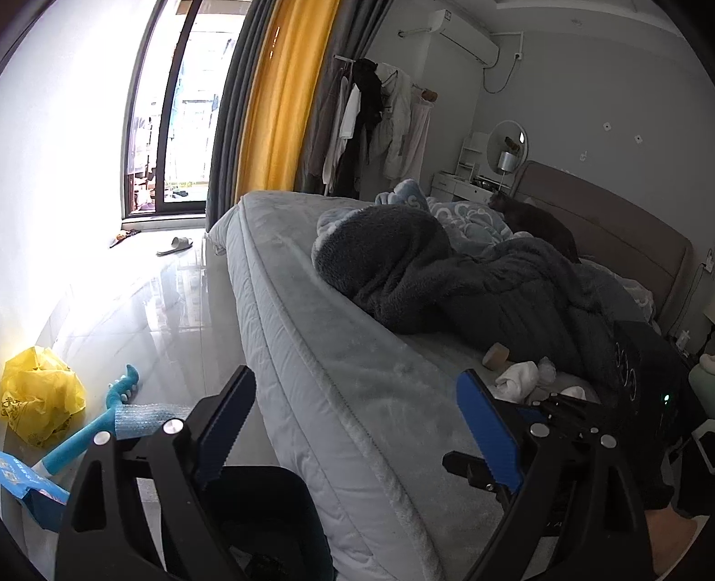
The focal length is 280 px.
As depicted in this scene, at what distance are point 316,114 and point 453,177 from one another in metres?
1.364

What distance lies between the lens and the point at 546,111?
1604 mm

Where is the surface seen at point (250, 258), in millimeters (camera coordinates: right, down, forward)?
(-273, -82, 673)

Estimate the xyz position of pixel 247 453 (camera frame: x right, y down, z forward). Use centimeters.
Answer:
(-27.7, 41.0, 57.9)

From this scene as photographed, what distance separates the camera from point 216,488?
29.6 cm

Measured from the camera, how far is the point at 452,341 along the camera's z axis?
45.7 centimetres

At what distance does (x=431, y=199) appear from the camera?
1390 millimetres

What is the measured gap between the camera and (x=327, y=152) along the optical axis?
5.628 feet

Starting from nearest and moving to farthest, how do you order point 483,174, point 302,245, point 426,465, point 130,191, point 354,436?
1. point 426,465
2. point 354,436
3. point 302,245
4. point 130,191
5. point 483,174

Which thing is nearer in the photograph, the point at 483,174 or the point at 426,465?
the point at 426,465

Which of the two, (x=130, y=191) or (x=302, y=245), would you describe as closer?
(x=302, y=245)

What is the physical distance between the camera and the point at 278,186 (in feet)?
5.968

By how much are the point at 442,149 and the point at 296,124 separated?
4.667 feet

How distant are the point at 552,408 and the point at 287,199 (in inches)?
43.34

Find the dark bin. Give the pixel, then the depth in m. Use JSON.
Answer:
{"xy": [266, 507], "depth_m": 0.308}

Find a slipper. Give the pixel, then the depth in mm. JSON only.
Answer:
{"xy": [175, 244], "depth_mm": 1433}

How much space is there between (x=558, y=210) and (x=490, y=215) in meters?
1.175

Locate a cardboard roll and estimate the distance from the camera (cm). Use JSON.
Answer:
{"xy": [496, 356], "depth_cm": 37.5}

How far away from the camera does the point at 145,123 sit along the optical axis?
134.1cm

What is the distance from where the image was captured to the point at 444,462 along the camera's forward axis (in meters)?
0.148

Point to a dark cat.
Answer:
(534, 221)
